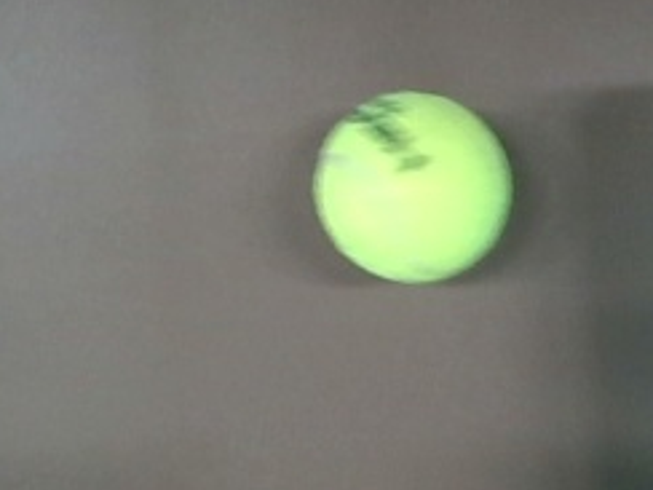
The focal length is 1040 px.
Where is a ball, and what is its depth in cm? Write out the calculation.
Position in the image: (413, 188)
Edge pixels: (311, 187), (512, 187)
Apparent size = 512 − 311 = 201 px
Actual size ≈ 7.0 cm
Depth = focal length × actual size ÷ apparent size = 1040 × 7.0 ÷ 201 = 36.2 cm
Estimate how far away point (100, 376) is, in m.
0.397
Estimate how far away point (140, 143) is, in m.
0.397
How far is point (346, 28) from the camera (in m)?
0.398
